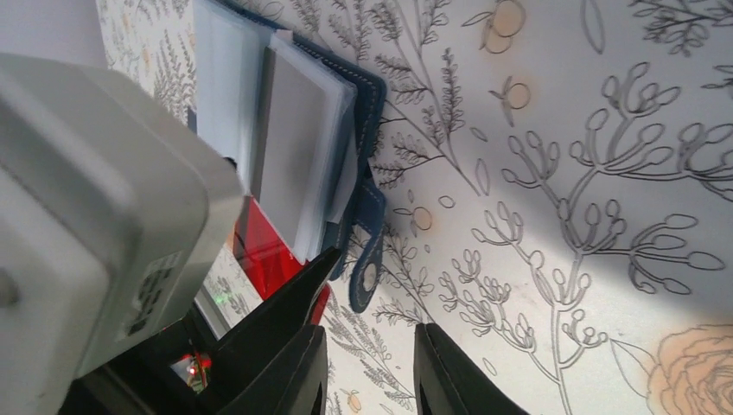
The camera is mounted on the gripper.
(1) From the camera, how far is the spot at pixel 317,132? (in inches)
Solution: 6.0 inches
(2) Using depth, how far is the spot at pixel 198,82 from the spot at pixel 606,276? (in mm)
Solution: 225 millimeters
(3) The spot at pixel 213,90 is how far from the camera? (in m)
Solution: 0.208 meters
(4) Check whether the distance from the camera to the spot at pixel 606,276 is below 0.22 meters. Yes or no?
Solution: yes
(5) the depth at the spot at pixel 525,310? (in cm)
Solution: 11.6 centimeters
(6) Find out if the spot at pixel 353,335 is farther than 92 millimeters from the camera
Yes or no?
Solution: yes
